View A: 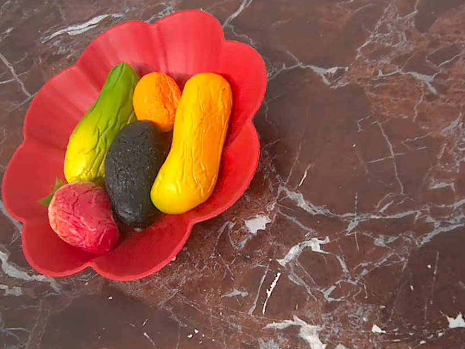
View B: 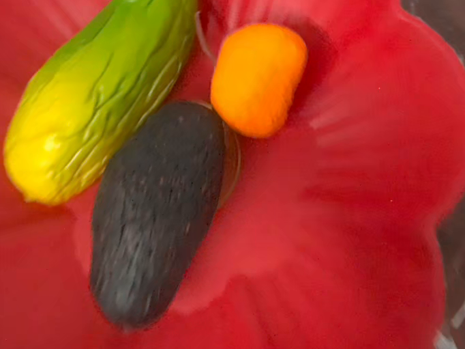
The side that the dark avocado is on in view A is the left.
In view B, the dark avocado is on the left.
